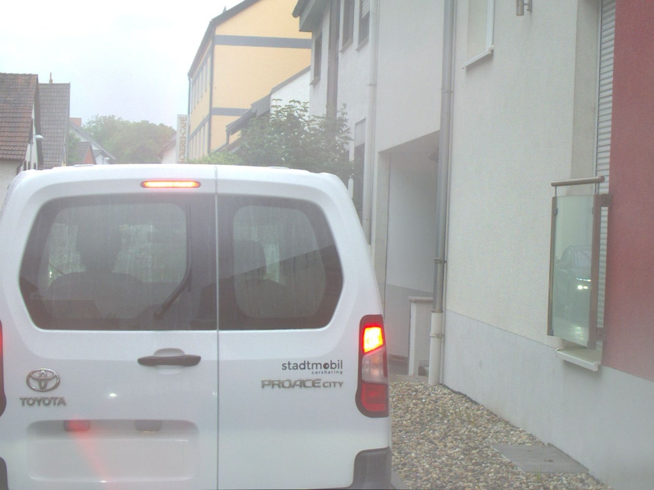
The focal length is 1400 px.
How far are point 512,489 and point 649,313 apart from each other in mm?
1424

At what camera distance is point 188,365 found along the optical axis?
5473mm

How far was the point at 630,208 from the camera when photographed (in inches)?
325

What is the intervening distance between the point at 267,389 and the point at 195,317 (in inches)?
15.6

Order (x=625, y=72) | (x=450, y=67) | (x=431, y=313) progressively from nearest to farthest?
(x=625, y=72) < (x=450, y=67) < (x=431, y=313)

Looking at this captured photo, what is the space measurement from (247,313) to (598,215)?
3944 millimetres

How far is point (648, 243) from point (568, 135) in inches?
79.6

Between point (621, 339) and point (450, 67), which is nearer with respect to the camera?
point (621, 339)

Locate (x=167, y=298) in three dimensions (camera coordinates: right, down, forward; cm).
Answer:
(-62, 21, 549)

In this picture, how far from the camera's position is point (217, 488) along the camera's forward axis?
17.9ft

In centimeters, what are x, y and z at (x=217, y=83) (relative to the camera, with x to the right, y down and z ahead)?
(-486, -708, 6182)

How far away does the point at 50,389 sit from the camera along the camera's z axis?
5.39m

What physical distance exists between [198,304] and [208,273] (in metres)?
0.13

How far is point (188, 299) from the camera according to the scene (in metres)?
5.51

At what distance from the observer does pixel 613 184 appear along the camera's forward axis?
27.3 ft

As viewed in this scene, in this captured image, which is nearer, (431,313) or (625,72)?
(625,72)

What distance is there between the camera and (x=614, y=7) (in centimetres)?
938

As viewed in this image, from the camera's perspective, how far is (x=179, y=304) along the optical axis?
5.52m

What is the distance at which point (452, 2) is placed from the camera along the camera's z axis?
581 inches

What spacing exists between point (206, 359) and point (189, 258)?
0.40 metres

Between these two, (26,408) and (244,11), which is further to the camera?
(244,11)

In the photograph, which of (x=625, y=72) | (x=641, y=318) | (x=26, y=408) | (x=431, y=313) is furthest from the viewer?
(x=431, y=313)

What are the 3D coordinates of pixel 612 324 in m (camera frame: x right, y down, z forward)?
(1.83, 0.51, 8.99)
